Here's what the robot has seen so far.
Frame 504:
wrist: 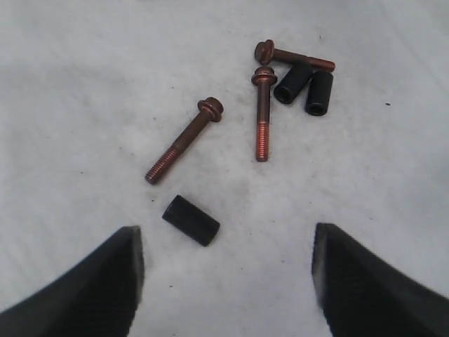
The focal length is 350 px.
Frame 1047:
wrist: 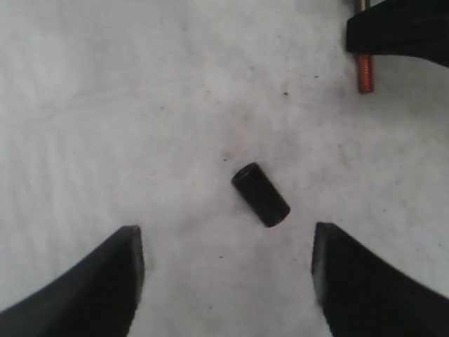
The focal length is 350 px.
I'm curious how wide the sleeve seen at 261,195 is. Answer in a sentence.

Width-wise, the sleeve seen at 261,195 comes in at 1.8cm.

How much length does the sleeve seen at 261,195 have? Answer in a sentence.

Measured end to end, the sleeve seen at 261,195 is approximately 3.7cm.

